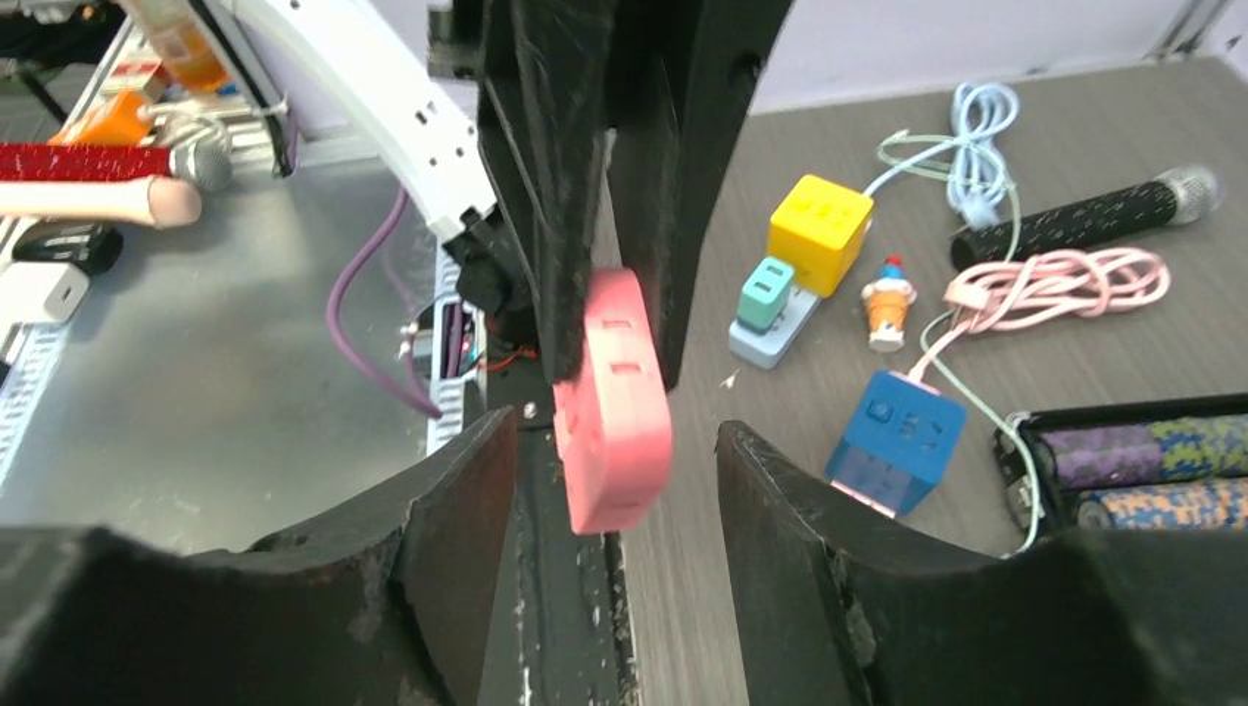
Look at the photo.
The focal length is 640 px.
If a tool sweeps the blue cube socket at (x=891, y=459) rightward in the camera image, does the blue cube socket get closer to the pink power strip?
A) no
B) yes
A)

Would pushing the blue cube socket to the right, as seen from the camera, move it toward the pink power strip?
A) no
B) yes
A)

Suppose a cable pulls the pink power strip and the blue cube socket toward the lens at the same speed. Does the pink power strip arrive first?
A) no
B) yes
B)

